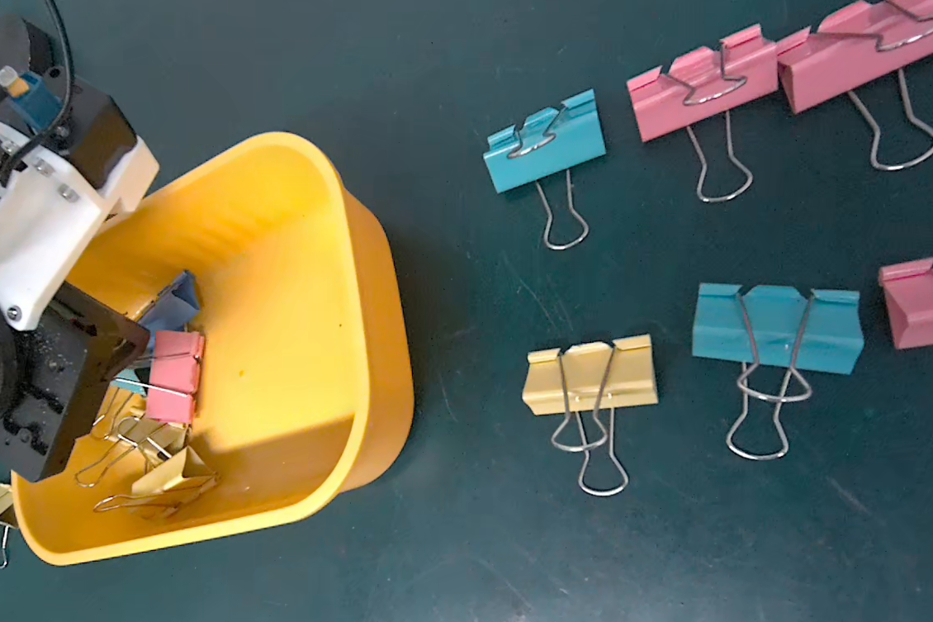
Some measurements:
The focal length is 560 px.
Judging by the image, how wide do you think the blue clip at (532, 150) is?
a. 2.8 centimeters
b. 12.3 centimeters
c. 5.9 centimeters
a
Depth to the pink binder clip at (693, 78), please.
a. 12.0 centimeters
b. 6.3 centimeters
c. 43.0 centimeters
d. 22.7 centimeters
d
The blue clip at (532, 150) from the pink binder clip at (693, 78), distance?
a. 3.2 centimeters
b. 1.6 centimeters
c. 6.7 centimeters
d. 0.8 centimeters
c
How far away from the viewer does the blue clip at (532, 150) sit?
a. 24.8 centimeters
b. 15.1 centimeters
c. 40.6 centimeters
a
